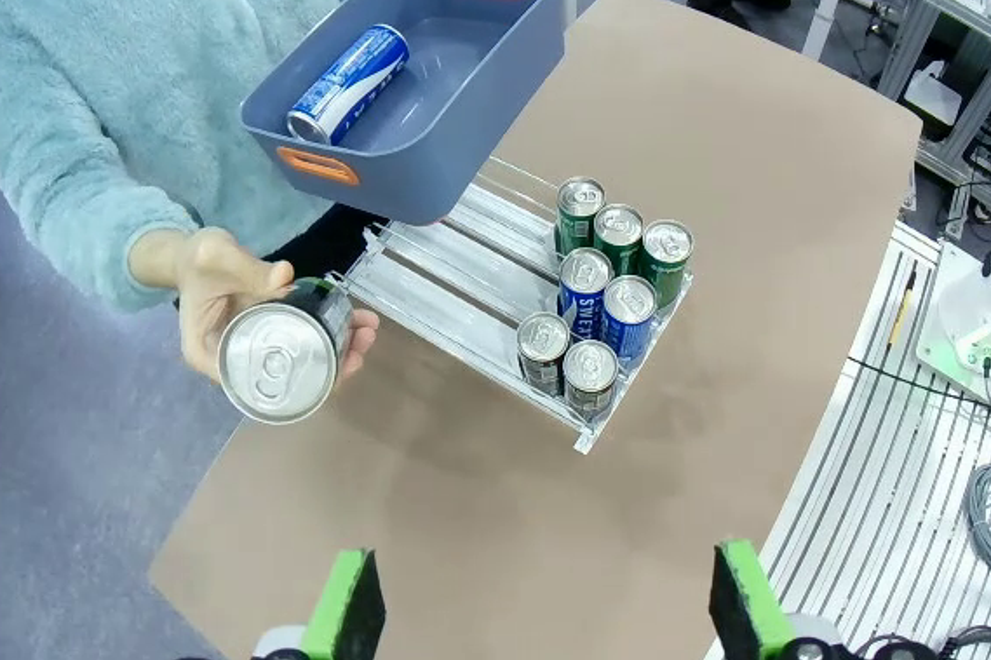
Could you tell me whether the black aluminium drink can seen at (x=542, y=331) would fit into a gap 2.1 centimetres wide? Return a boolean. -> False
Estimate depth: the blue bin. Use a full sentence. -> Relative to the camera, the blue bin sits at a depth of 43.9 centimetres.
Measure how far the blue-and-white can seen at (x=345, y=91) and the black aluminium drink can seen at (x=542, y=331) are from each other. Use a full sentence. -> Taking depth into account, the blue-and-white can seen at (x=345, y=91) and the black aluminium drink can seen at (x=542, y=331) are 29.4 centimetres apart.
